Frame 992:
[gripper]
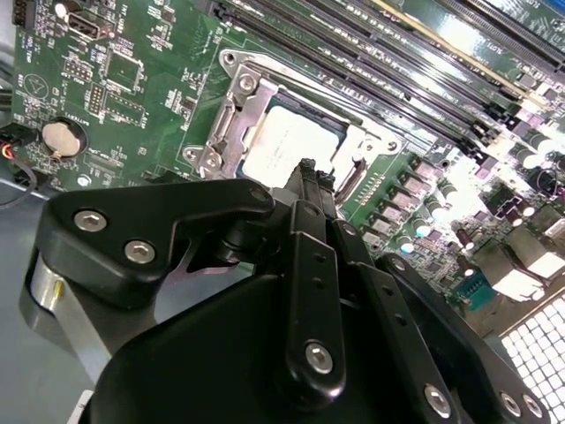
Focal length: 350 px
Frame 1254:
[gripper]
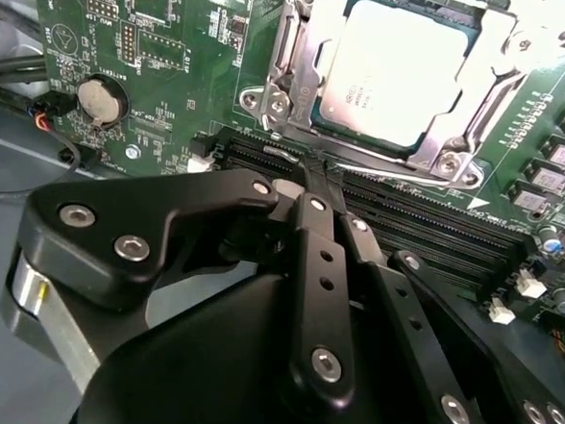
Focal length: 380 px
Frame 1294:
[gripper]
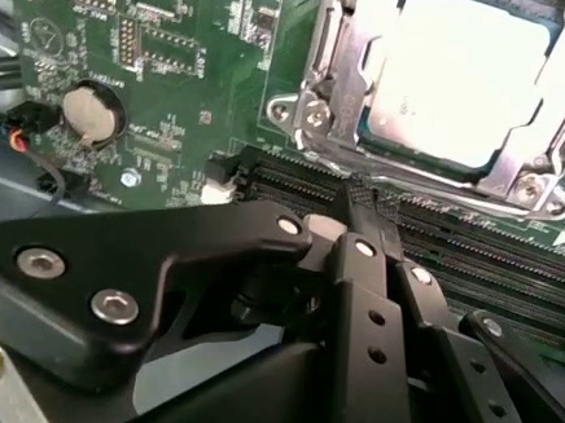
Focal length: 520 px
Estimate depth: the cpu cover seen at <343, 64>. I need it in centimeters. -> Maybe 15.0 cm.
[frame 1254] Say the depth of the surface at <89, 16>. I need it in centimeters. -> That's 15.1 cm.
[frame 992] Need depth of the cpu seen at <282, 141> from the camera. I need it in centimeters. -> Approximately 17.9 cm.
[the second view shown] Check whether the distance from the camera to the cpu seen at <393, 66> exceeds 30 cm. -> nope
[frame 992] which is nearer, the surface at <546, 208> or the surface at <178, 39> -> The surface at <178, 39> is the nearer one.
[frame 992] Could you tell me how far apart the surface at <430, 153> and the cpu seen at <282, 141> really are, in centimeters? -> Roughly 8.0 cm.
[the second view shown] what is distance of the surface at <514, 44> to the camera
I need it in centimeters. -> 11.6 cm or so.
